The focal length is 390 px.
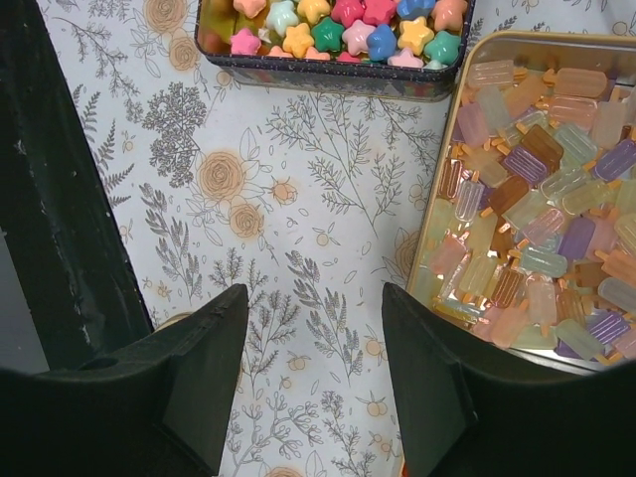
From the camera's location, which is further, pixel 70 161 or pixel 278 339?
pixel 70 161

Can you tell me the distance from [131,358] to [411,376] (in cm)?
6.8

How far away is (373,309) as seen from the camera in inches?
11.41

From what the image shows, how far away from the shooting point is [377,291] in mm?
288

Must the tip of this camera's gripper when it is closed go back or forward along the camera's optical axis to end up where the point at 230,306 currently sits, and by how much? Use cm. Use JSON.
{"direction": "back", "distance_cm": 3.0}

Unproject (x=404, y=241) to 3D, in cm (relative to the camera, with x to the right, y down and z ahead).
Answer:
(6.2, -0.1, 28.2)

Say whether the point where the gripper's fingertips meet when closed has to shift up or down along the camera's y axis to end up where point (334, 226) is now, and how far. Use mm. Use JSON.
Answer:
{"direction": "up", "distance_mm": 32}

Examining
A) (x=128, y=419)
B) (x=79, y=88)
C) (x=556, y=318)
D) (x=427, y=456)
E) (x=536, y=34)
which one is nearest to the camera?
(x=128, y=419)

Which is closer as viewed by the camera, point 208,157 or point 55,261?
point 208,157

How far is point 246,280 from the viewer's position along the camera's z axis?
1.026ft

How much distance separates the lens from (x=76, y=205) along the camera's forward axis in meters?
0.349

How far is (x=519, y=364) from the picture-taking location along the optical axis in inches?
2.99

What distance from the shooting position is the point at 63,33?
343 mm

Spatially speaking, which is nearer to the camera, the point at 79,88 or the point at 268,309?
the point at 268,309

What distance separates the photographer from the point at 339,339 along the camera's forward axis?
0.974ft

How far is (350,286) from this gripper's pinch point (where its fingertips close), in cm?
14.7

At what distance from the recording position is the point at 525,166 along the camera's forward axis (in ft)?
0.814

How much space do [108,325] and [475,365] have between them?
35.2 cm

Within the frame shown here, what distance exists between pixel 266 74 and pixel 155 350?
23.0 cm

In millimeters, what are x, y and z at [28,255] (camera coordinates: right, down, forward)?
(-273, 12, 364)

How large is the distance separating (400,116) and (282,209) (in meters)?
0.110

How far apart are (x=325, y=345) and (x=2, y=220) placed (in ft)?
1.084

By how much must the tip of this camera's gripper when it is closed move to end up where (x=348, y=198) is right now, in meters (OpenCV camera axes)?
(0.024, -0.052, 0.141)

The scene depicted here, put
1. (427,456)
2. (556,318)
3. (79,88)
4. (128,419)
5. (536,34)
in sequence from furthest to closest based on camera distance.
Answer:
(79,88) > (556,318) > (536,34) > (427,456) > (128,419)

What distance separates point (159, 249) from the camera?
0.330 metres

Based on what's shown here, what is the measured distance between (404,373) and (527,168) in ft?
0.638

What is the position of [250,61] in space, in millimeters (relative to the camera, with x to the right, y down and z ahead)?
(-43, -117, 250)
